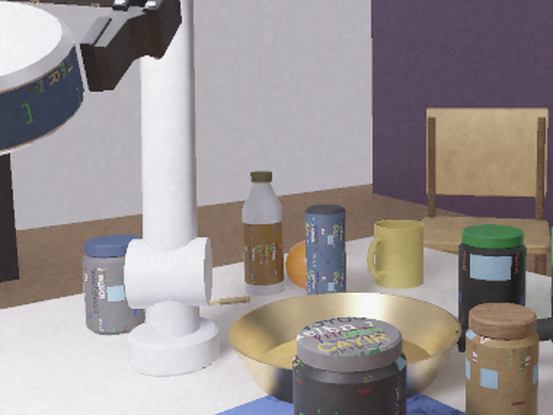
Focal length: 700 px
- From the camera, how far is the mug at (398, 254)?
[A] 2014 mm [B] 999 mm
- [B]
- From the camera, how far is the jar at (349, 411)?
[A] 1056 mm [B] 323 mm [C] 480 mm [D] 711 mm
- [C]
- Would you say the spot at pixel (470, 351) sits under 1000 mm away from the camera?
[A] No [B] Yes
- [B]
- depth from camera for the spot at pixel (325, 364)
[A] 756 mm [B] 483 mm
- [B]
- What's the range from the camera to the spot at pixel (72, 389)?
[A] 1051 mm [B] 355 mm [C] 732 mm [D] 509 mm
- [C]
